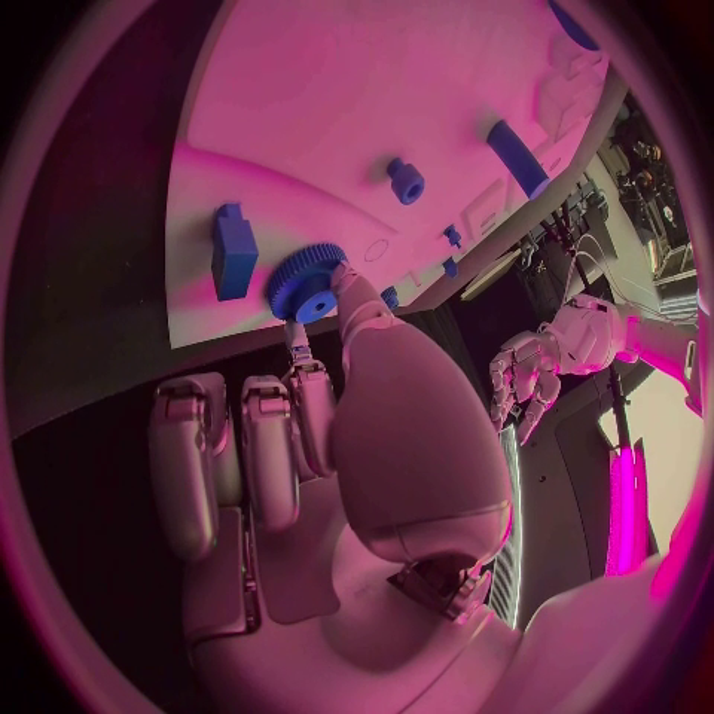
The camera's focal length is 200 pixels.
the blue square block at [232, 249] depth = 5.8 cm
closer: the gear at [308, 281] or the point at [267, 232] = The point at [267, 232]
the point at [390, 142] z distance from camera = 6.9 cm
viewer distance to the point at [304, 188] = 7.9 cm
